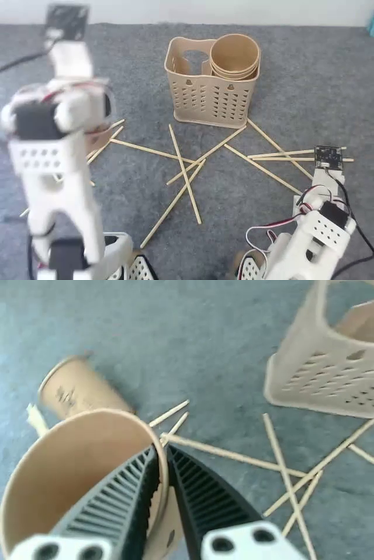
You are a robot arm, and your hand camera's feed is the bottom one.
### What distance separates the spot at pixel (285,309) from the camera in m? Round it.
around 0.35m

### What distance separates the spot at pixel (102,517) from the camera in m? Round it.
around 0.09m

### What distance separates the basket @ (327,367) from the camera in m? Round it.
around 0.21m

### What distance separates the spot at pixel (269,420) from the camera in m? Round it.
around 0.31m

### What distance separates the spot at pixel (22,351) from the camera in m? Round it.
around 0.37m

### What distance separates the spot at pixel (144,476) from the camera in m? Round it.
around 0.11m

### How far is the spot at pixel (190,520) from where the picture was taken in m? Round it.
around 0.09m

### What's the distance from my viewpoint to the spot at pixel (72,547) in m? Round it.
around 0.07m

